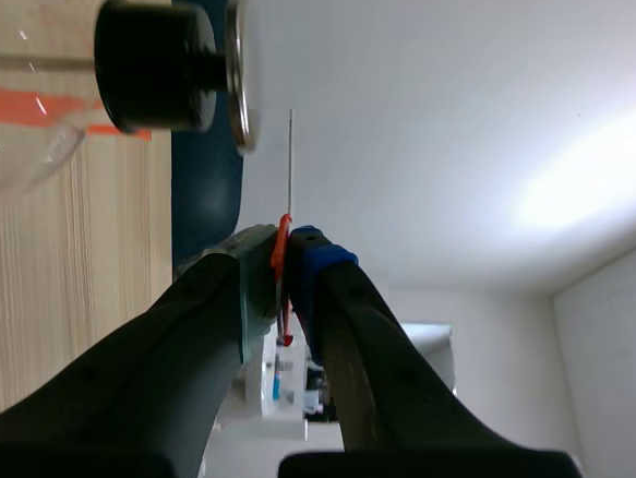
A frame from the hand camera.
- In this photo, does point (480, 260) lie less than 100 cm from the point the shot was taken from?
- Nope
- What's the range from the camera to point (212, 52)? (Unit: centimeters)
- Somewhere near 12.3 cm.
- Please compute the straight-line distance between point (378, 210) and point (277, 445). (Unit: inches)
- 51.8 in or so.
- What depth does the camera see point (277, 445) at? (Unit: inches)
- 86.7 in.
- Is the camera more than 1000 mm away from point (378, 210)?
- Yep
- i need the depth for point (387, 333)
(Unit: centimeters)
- It's about 7.6 cm away.
